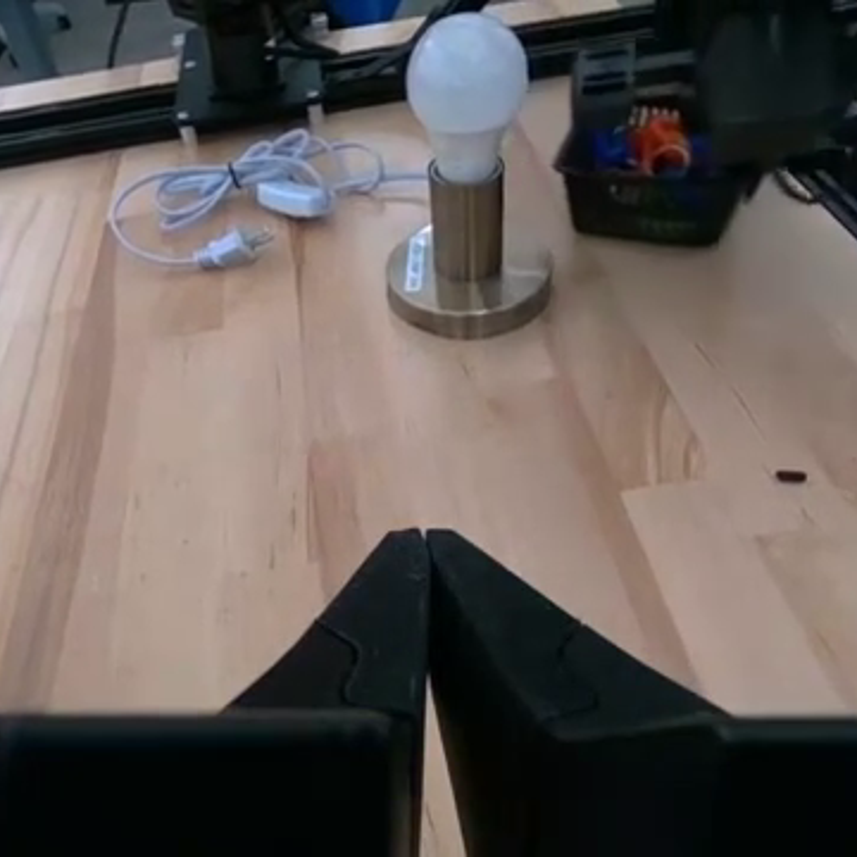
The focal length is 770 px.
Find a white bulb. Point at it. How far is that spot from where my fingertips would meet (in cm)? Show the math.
Where the fingertips would meet: at (427, 570), depth ≈ 11.0 cm
White bulb: at (470, 70), depth ≈ 36.3 cm
Ahead = object depth - fingertip depth = 36.3 - 11.0 = 25.3 cm
Right of the fingertips ≈ 4.4 cm
Down from the fingertips ≈ -19.2 cm
Distance = sqrt(ahead^2 + right^2 + down^2) = sqrt(25.3^2 + 4.4^2 + (-19.2)^2) = 32.1 cm
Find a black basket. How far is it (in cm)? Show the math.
Position in the image: (632, 205)
Edges: (563, 175), (726, 221)
Apparent span = sqrt((726 - 563)^2 + (221 - 175)^2) = 169 px
Real span ≈ 9.8 cm
Distance = focal length * real span / apparent span = 770 * 9.8 / 169 = 44.7 cm
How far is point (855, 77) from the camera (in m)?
0.342
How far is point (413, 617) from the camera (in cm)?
7.7
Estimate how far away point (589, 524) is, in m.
0.341
